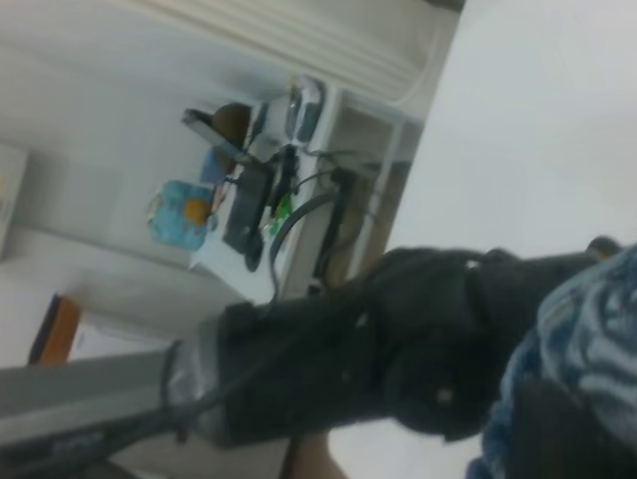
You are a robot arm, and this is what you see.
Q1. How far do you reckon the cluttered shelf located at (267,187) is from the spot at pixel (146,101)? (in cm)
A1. They're about 115.2 cm apart.

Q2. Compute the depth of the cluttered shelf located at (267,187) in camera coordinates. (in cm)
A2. I'd say 203.5 cm.

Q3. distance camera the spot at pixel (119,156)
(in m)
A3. Looks like 3.015 m.

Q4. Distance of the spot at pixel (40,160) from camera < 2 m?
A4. no

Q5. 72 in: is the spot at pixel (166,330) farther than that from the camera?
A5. yes

